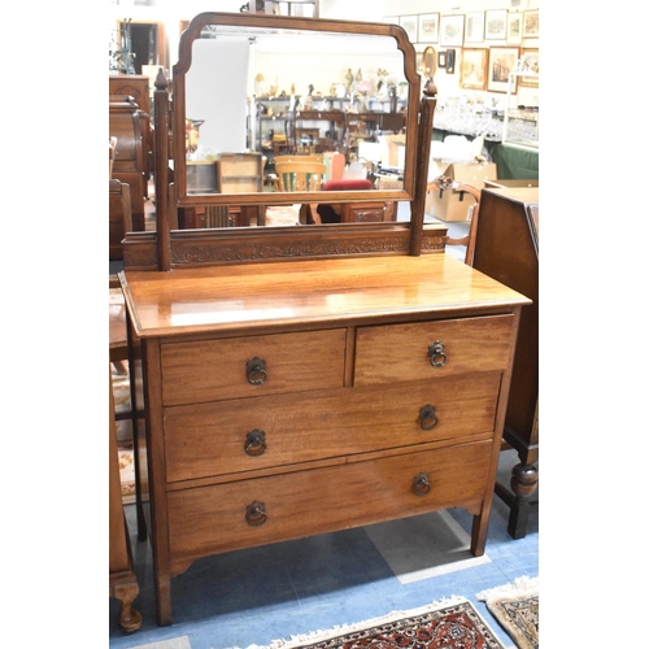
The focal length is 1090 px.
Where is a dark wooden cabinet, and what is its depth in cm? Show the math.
Location: (522, 275)
Endpoints: (509, 190), (525, 532)
Size in pixels = √((525 − 509)² + (532 − 190)²) = 342 px
Actual size ≈ 103.3 cm
Distance from the camera = focal length × actual size ÷ size in pixels = 1090 × 103.3 ÷ 342 = 329.2 cm
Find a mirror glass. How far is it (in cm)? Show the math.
Location: (292, 109)
Endpoints: (175, 109), (417, 107)
Size in pixels = √((417 − 175)² + (109 − 107)²) = 242 px
Actual size ≈ 66.1 cm
Distance from the camera = focal length × actual size ÷ size in pixels = 1090 × 66.1 ÷ 242 = 297.7 cm
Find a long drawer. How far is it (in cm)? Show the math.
Location: (322, 425)
Endpoints: (166, 445), (496, 401)
Size in pixels = √((496 − 166)² + (445 − 401)²) = 333 px
Actual size ≈ 86.6 cm
Distance from the camera = focal length × actual size ÷ size in pixels = 1090 × 86.6 ÷ 333 = 283.5 cm
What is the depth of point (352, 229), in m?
3.110
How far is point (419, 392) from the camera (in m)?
2.912
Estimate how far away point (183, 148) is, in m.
2.861
